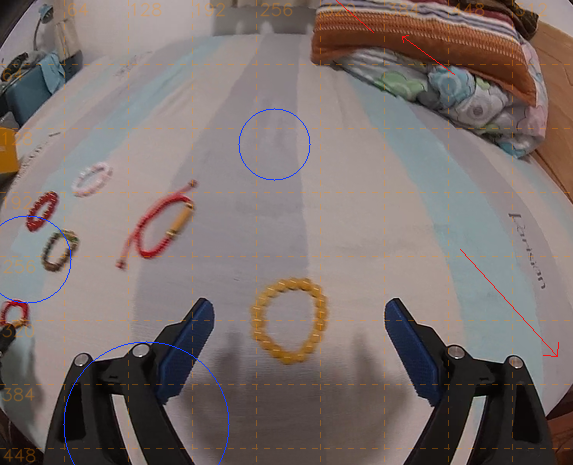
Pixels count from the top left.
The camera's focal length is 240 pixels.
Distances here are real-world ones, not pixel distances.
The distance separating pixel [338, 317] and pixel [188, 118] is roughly 384 millimeters.
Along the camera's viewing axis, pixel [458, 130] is 455 millimeters out.
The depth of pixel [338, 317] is 180 millimeters.
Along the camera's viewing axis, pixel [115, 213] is 221 millimeters out.
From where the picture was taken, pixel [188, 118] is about 356 millimeters away.
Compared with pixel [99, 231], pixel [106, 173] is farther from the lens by 52 millimeters.
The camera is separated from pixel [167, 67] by 566 millimeters.
